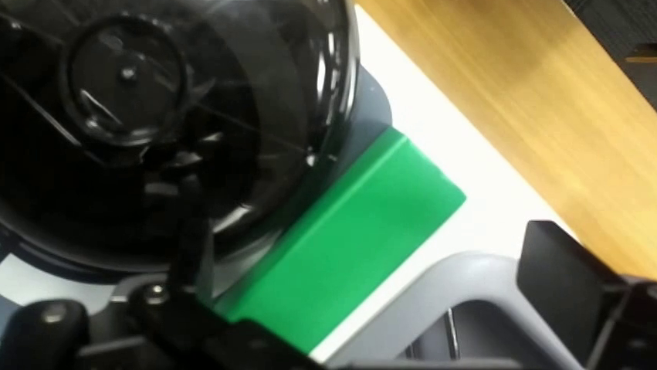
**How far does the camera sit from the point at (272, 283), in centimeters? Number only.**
16.3

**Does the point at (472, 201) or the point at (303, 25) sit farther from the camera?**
point at (472, 201)

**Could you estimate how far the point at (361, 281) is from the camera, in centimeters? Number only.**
16.9

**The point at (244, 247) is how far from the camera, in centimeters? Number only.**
16.8

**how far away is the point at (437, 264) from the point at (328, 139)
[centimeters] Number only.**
5.7

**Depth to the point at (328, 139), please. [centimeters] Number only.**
16.4

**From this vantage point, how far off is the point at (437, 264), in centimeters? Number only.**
18.8

